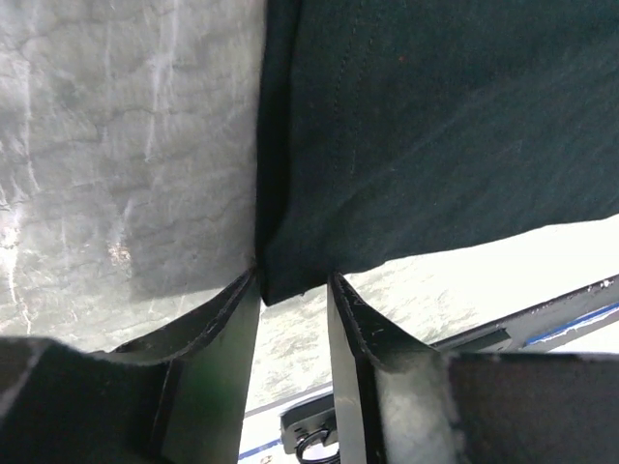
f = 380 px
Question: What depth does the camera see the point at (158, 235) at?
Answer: 0.120 m

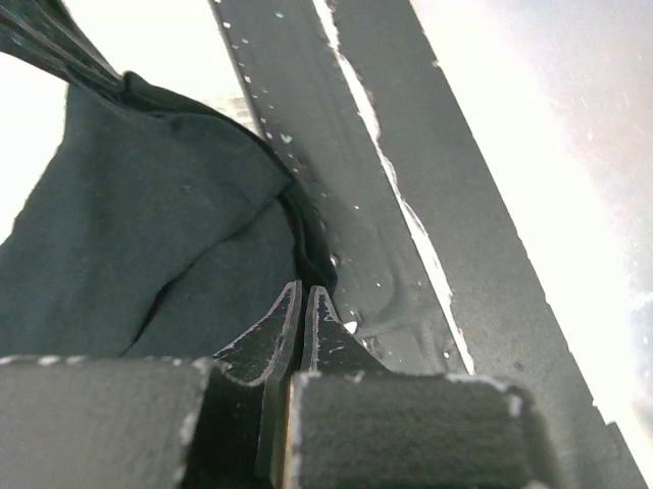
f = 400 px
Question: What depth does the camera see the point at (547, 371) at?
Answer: 0.225 m

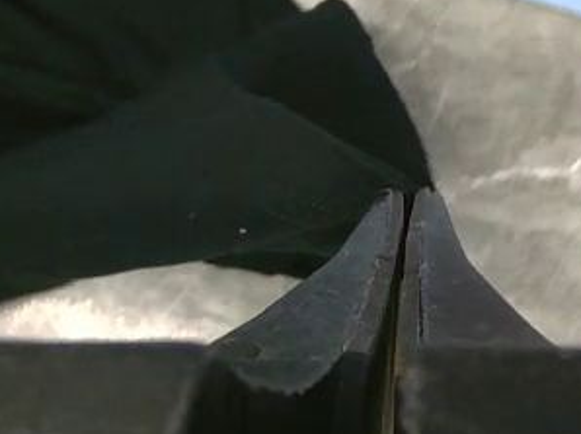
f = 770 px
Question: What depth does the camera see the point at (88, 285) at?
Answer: 0.432 m

